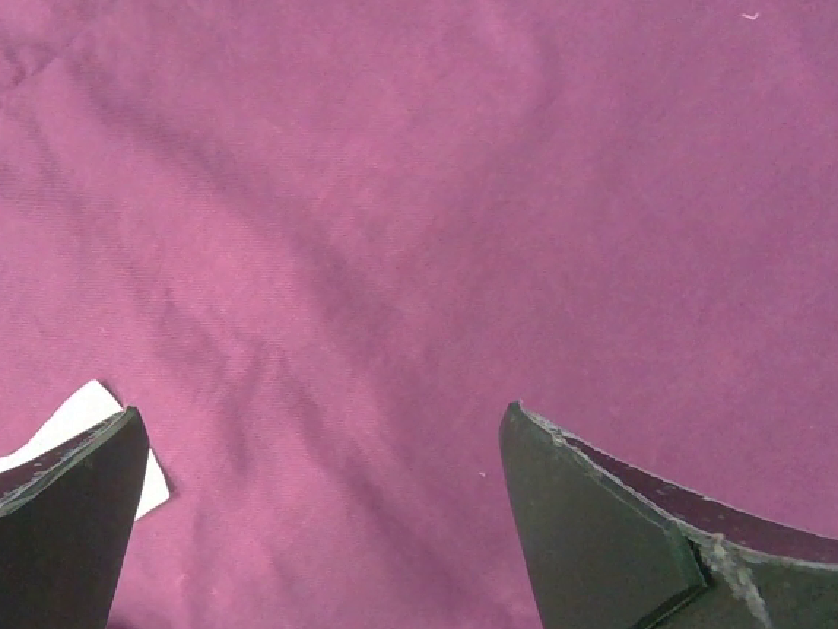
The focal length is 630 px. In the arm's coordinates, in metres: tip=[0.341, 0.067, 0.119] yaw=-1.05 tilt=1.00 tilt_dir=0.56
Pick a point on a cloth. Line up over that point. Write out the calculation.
Cloth: pixel (346, 219)
Spot straight below the gripper: (341, 423)
Error right in the image ≈ 0.003 m
Error up in the image ≈ 0.085 m
Image right, in the arm's axes = (cos(yaw), sin(yaw)) = (cos(-1.05), sin(-1.05)) = (0.498, -0.867)
Image up, in the arm's axes = (-sin(yaw), cos(yaw)) = (0.867, 0.498)
Move = error right × image right + error up × image up = 0.003 × (0.498, -0.867) + 0.085 × (0.867, 0.498) = (0.075, 0.040) m
New position = tip + move = (0.341, 0.067) + (0.075, 0.040) = (0.416, 0.107) m
Distance to move = √(0.075² + 0.040²) = 0.085 m
Lined up before the move (within 0.02 m)? 0.085 ≥ 0.02, so no
